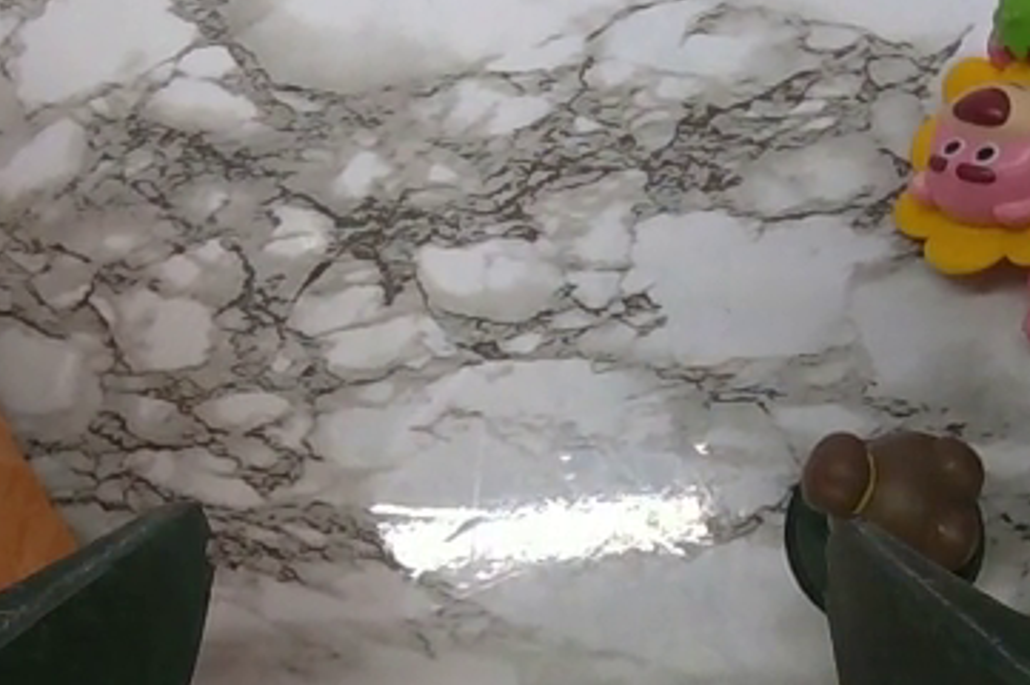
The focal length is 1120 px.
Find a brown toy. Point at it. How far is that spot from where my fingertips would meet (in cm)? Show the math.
Where the fingertips would meet: pixel (507, 554), depth ≈ 14.9 cm
Brown toy: pixel (905, 483), depth ≈ 22.2 cm
Ahead = object depth − fingertip depth = 22.2 − 14.9 = 7.3 cm
Right of the fingertips ≈ 7.6 cm
Down from the fingertips ≈ -0.5 cm
Straight-line distance = √(ahead² + right² + down²) = √(7.3² + 7.6² + (-0.5)²) = 10.5 cm
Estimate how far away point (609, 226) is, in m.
0.298
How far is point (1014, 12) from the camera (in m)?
0.250
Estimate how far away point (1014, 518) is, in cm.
26.9
